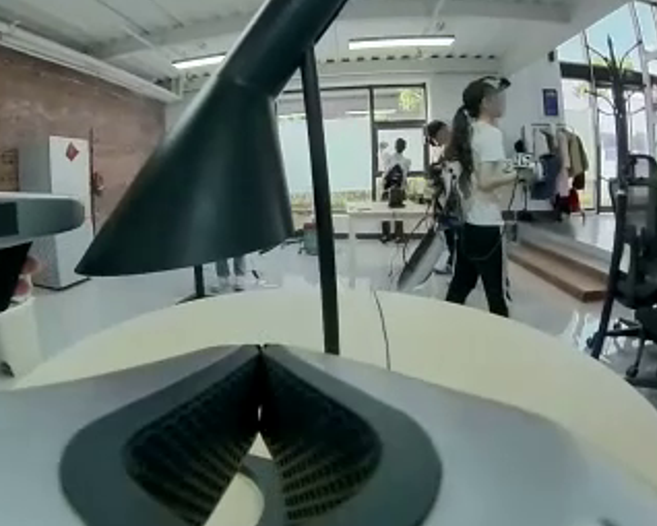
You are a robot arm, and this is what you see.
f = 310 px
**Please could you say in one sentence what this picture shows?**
The picture shows a gripper near a dark lamp on a pale table, with several people in a bright, open room behind it.

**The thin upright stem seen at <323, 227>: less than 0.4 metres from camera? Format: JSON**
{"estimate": true}

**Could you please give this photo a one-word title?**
Workspace

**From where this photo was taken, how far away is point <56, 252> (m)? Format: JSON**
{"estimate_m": 2.00}

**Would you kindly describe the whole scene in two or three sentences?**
A dark lamp with a cone-shaped shade stands over a pale, round-edged table, with the gripper's dark, ribbed fingers in the foreground. Behind it is a bright room with a shiny floor, a brick wall on the left and large windows, where a few people are standing. Clothes hang on a rack near the windows on the right, and there is a dark office chair closer by.

